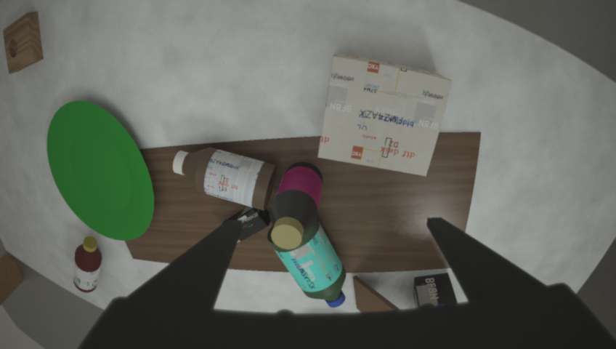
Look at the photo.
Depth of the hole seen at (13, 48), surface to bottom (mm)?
13
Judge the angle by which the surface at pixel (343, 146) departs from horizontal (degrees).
0
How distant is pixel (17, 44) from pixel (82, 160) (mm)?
258
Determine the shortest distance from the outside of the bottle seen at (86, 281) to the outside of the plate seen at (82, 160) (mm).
26
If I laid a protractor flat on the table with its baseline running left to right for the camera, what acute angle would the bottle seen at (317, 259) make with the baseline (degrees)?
64
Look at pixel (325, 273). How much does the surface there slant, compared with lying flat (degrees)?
37
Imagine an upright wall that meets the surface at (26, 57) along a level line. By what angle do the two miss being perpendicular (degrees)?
0
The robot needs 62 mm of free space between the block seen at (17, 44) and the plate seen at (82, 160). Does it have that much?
Yes.
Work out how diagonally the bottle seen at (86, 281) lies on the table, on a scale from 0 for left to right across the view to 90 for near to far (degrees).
55
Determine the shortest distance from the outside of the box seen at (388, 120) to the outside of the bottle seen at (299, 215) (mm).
33
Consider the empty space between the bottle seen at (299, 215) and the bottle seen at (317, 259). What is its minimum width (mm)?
14
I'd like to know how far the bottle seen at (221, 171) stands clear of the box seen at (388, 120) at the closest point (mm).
59
